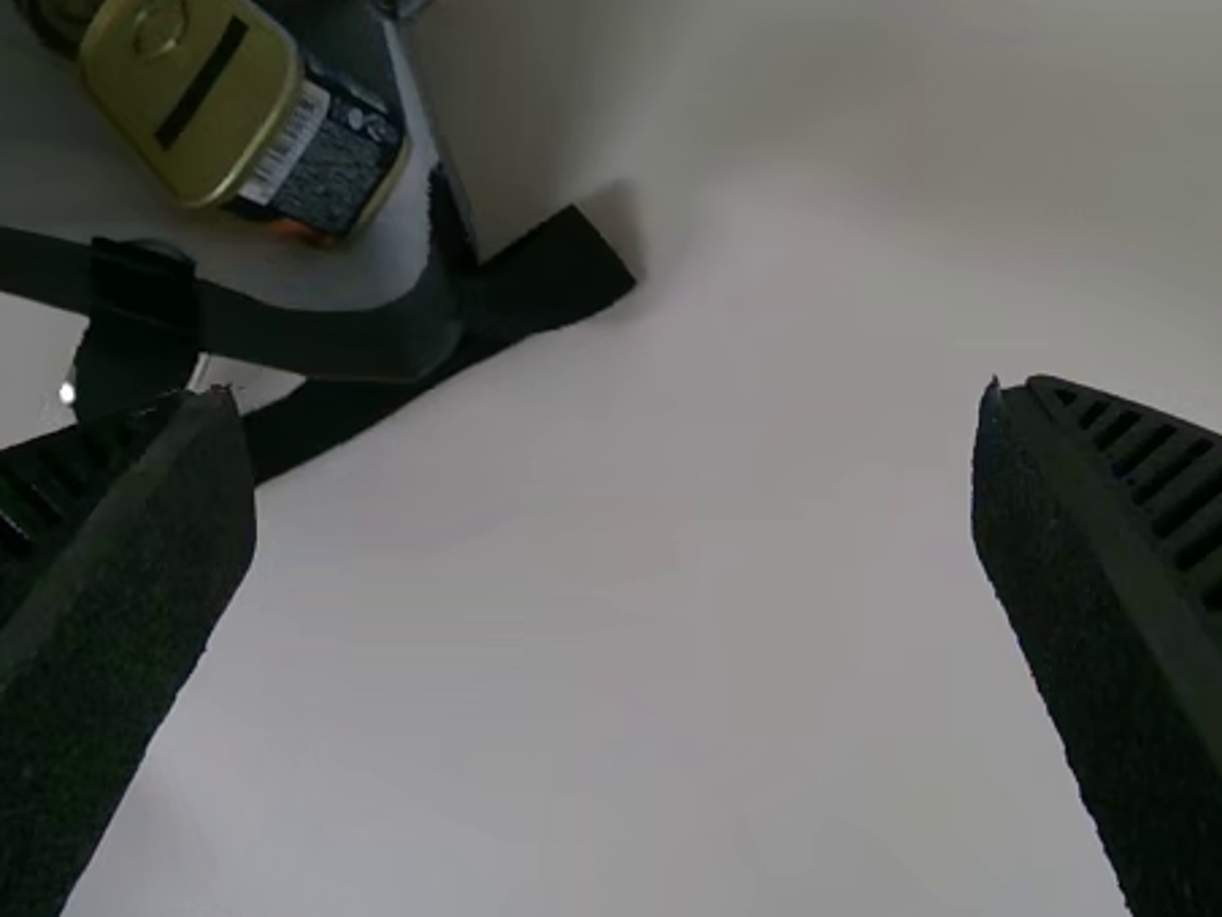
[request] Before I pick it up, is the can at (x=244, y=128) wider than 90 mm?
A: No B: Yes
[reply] A
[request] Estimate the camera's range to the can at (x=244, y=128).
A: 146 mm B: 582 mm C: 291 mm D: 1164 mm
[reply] C
